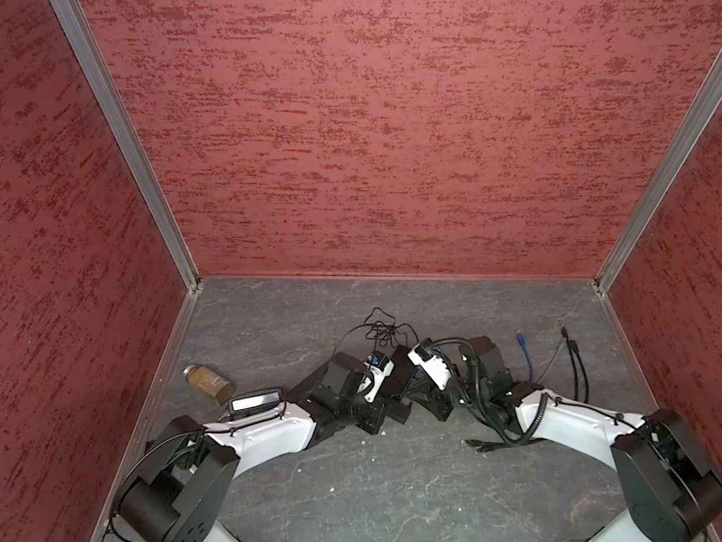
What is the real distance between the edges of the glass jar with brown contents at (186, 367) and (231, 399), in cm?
13.4
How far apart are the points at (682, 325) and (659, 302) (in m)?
0.097
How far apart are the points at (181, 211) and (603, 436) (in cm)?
105.9
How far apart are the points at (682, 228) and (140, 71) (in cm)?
119.5
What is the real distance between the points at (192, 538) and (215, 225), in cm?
85.6
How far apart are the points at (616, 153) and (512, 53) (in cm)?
35.5
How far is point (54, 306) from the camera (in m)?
0.746
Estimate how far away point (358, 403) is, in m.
0.786
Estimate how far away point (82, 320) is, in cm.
81.2
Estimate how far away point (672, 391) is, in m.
0.992
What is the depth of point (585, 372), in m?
1.045
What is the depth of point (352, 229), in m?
1.136
